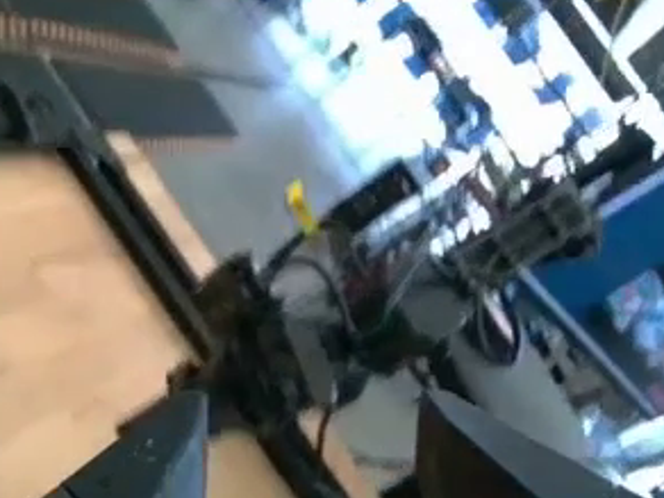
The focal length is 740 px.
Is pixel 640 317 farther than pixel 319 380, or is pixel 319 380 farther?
pixel 640 317

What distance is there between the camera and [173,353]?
0.741m

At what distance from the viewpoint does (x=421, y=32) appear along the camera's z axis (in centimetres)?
505.5

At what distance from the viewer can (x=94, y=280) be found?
0.699 meters

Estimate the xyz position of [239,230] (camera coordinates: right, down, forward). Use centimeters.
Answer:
(-39.9, -7.5, 312.7)

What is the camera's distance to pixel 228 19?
15.870 ft

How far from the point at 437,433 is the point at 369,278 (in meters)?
0.404

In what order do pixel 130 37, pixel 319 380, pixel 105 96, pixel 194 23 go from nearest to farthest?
pixel 319 380 → pixel 105 96 → pixel 130 37 → pixel 194 23

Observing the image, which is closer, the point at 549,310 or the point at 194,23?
the point at 549,310

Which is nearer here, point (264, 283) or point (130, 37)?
point (264, 283)

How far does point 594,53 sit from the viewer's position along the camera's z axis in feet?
15.803

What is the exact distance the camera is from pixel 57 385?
573 mm

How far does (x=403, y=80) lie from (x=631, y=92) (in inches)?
54.55

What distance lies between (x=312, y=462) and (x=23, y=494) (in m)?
0.382

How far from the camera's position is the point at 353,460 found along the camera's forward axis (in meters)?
0.928

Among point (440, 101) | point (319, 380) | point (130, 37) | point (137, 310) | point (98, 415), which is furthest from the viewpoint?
point (440, 101)

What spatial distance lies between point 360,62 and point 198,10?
121.6cm

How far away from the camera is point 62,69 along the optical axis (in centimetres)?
261.8

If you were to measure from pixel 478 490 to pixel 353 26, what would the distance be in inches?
207.71

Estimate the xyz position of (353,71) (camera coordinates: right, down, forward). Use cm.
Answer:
(12.6, -119.9, 517.7)

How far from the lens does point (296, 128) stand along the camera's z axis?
4687mm

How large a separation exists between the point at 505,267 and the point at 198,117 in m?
3.005

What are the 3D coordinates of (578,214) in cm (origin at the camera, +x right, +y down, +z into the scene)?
(20.7, -2.7, 65.9)
